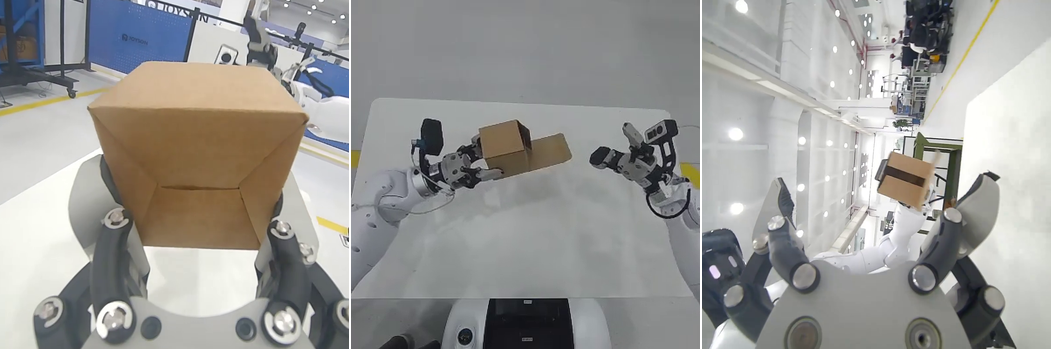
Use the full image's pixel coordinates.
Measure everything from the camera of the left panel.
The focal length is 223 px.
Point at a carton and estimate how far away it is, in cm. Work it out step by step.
Pixel: (199, 154)
Opposite edges: (103, 150), (293, 160)
Apparent size = √((293 − 103)² + (160 − 150)²) = 190 px
Actual size ≈ 8.2 cm
Depth = focal length × actual size / apparent size = 223 × 8.2 / 190 = 9.6 cm
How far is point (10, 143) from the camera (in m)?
1.425
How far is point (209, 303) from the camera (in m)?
0.312
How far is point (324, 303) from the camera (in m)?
0.078
